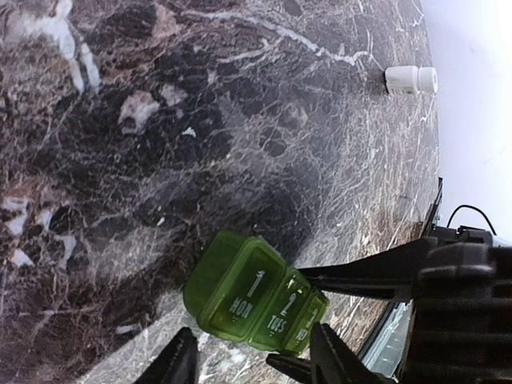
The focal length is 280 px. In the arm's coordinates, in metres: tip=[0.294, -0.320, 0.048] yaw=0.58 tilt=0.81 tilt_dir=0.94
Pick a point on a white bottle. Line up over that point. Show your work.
White bottle: pixel (410, 79)
Spot straight below the gripper: (237, 327)
Gap right in the image ≈ 0.212 m
Gap up in the image ≈ 0.139 m
Image right, in the arm's axes = (cos(yaw), sin(yaw)) = (cos(0.58), sin(0.58)) = (0.836, 0.548)
Image up, in the arm's axes = (-sin(yaw), cos(yaw)) = (-0.548, 0.836)
Move = gap right × image right + gap up × image up = 0.212 × (0.836, 0.548) + 0.139 × (-0.548, 0.836) = (0.101, 0.232) m
Goal = tip + move = (0.294, -0.320) + (0.101, 0.232) = (0.395, -0.088) m
Distance to move = √(0.101² + 0.232²) = 0.253 m
Lined up already (within 0.02 m)? 0.253 ≥ 0.02, so no
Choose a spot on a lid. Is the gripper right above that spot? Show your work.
Lid: pixel (427, 74)
Spot straight below the gripper: (237, 327)
Gap right in the image ≈ 0.214 m
Gap up in the image ≈ 0.143 m
Image right, in the arm's axes = (cos(yaw), sin(yaw)) = (cos(0.58), sin(0.58)) = (0.836, 0.548)
Image up, in the arm's axes = (-sin(yaw), cos(yaw)) = (-0.548, 0.836)
Move = gap right × image right + gap up × image up = 0.214 × (0.836, 0.548) + 0.143 × (-0.548, 0.836) = (0.101, 0.237) m
Goal = tip + move = (0.294, -0.320) + (0.101, 0.237) = (0.395, -0.083) m
Distance to move = √(0.101² + 0.237²) = 0.258 m
Lined up (within 0.02 m)? 0.258 ≥ 0.02, so no
